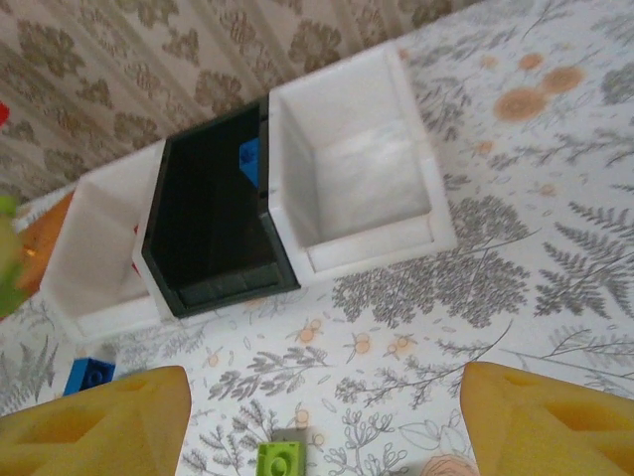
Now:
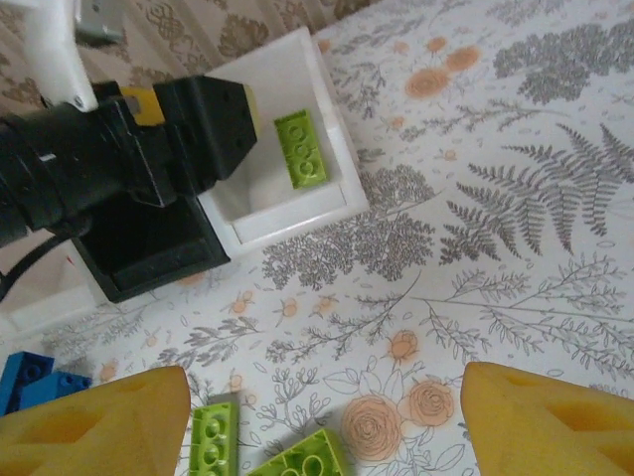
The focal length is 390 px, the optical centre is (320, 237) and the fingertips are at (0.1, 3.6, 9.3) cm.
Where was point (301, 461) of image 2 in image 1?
out of view
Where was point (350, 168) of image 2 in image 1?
[441, 204]
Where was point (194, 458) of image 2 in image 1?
out of view
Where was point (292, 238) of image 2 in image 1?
[367, 268]
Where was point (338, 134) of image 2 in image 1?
[432, 166]
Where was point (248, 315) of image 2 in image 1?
[316, 346]
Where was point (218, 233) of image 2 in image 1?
[291, 258]
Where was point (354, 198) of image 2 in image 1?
[442, 235]
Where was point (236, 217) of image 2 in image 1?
[311, 244]
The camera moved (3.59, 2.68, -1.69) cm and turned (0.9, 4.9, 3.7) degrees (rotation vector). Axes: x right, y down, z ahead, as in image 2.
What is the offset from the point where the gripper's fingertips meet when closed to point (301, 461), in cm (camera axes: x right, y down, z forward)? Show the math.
Match in image 1: out of view, so can't triangulate
Estimated depth: about 23.3 cm
Right of the camera: about -1.2 cm
Down from the camera: about 13.6 cm
Offset = (right, down, depth) - fingertips = (-1.2, 13.6, 23.3) - (0.1, 3.6, 9.3) = (-1.3, 10.0, 14.0) cm
If I closed now, would that point be between the fingertips? no
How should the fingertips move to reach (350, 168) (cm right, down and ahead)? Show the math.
Match in image 1: (441, 204)
Lens distortion: small
Without the rotation = (441, 204) rotated by (-0.9, -4.9, -3.7) degrees = (403, 204)
Disparity in x = 403 - 350 = 53 px
Pixels from centre = 403 - 320 = 83 px
Depth = (focal length * move right - pixels from centre * move ahead) / disparity = (390 * 3.59 - 83 * (-1.69)) / 53 = (1400.1 - (-140.27)) / 53 = 1540.37 / 53 = 29.1 cm
Right of the camera = (x - centre x) * depth / focal length = (350 - 320) * 29.1 / 390 = 2.2 cm
Down from the camera = (y - centre y) * depth / focal length = (168 - 237) * 29.1 / 390 = -5.1 cm
Offset = (right, down, depth) - fingertips = (2.2, -5.1, 29.1) - (0.1, 3.6, 9.3) = (2.1, -8.7, 19.8) cm
If I closed now, would that point be between the fingertips? no
